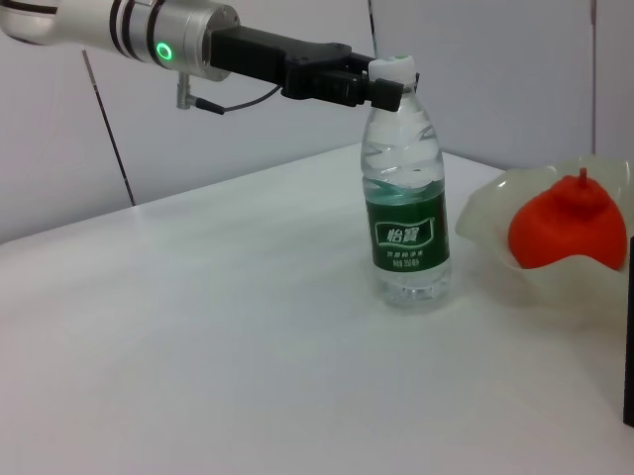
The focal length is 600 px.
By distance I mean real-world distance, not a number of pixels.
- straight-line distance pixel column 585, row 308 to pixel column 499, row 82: 34.4 cm
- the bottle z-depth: 43.2 cm
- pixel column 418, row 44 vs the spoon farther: not visible
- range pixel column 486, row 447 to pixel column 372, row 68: 24.6 cm
